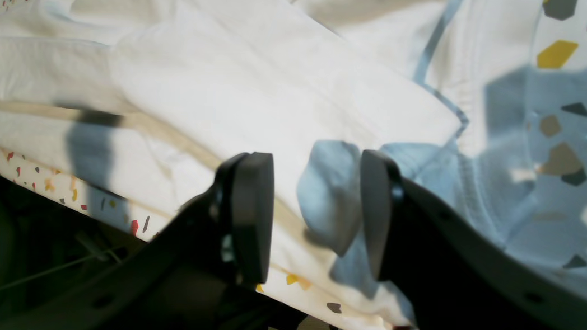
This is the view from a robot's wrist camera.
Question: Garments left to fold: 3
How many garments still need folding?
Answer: There are 3 garments left to fold.

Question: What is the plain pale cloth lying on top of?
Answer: A white spotted surface

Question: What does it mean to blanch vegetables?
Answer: Boil briefly, then chill in ice water

Question: How much distance separates the camera from the point @ [245, 78]?
Answer: 216 millimetres

Question: depth from camera for pixel [274, 95]
Answer: 209 millimetres

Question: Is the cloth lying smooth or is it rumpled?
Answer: Rumpled

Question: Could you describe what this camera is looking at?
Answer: Pale, rumpled fabric with light blue areas fills most of the view, lying over a white surface with small colored spots. Two dark, blurry gripper fingers reach in from the bottom, and the lower left corner is dark.

